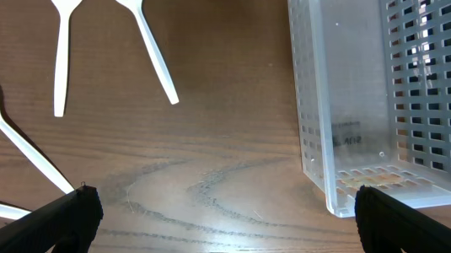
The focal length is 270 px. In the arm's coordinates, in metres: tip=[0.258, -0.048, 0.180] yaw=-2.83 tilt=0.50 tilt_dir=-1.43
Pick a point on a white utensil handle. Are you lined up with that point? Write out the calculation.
White utensil handle: pixel (35, 158)
Where the gripper would land: (206, 143)
Gap right in the picture ≈ -0.173 m
Gap up in the picture ≈ -0.016 m
Picture right, in the arm's axes = (cos(yaw), sin(yaw)) = (cos(-2.83), sin(-2.83)) = (-0.952, -0.307)
Picture up, in the arm's axes = (-sin(yaw), cos(yaw)) = (0.307, -0.952)
Move = gap right · picture right + gap up · picture up = -0.173 · (-0.952, -0.307) + (-0.016) · (0.307, -0.952) = (0.160, 0.068) m
New position = tip + move = (0.258, -0.048) + (0.160, 0.068) = (0.418, 0.020) m
Distance to move = √(0.160² + 0.068²) = 0.174 m
Lined up (within 0.02 m)? 0.174 ≥ 0.02, so no
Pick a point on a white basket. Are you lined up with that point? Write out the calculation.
White basket: pixel (384, 51)
Where the gripper would land: (206, 143)
Gap right in the picture ≈ 0.195 m
Gap up in the picture ≈ 0.103 m
Picture right, in the arm's axes = (cos(yaw), sin(yaw)) = (cos(-2.83), sin(-2.83)) = (-0.952, -0.307)
Picture up, in the arm's axes = (-sin(yaw), cos(yaw)) = (0.307, -0.952)
Move = gap right · picture right + gap up · picture up = 0.195 · (-0.952, -0.307) + 0.103 · (0.307, -0.952) = (-0.154, -0.158) m
New position = tip + move = (0.258, -0.048) + (-0.154, -0.158) = (0.104, -0.206) m
Distance to move = √((-0.154)² + (-0.158)²) = 0.221 m
Lined up (within 0.02 m)? 0.221 ≥ 0.02, so no
